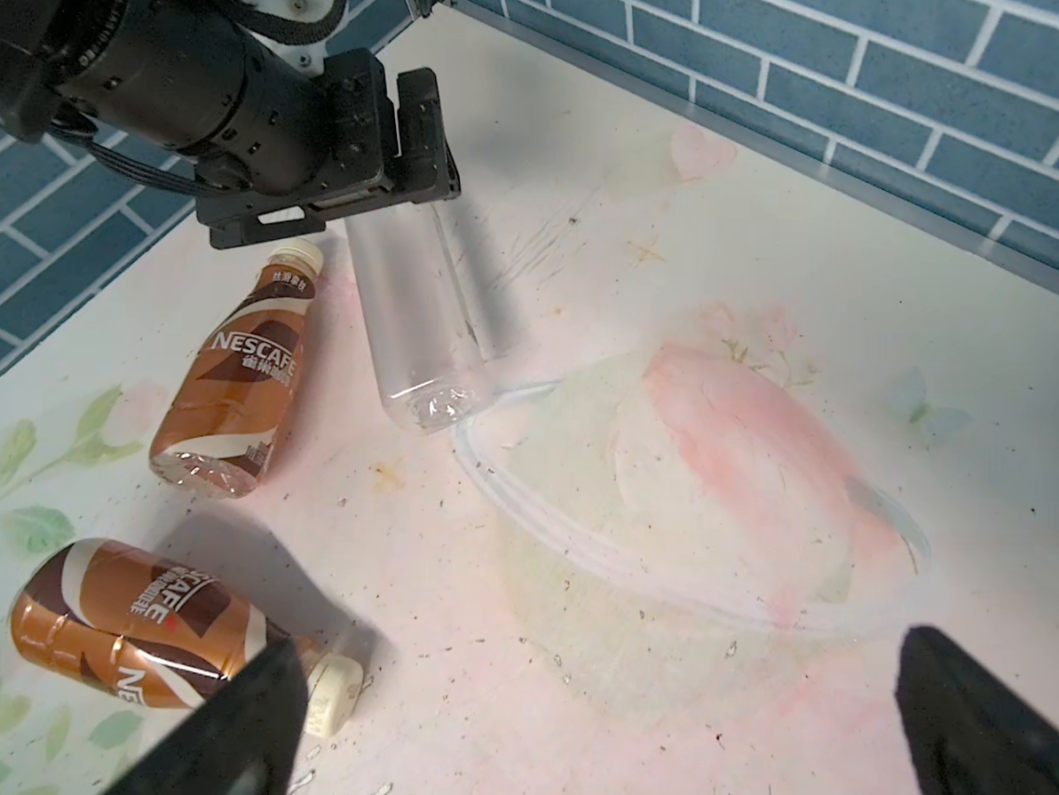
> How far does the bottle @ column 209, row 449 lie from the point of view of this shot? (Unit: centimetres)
Approximately 32.6 centimetres.
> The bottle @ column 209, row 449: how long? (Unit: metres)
Approximately 0.166 metres.
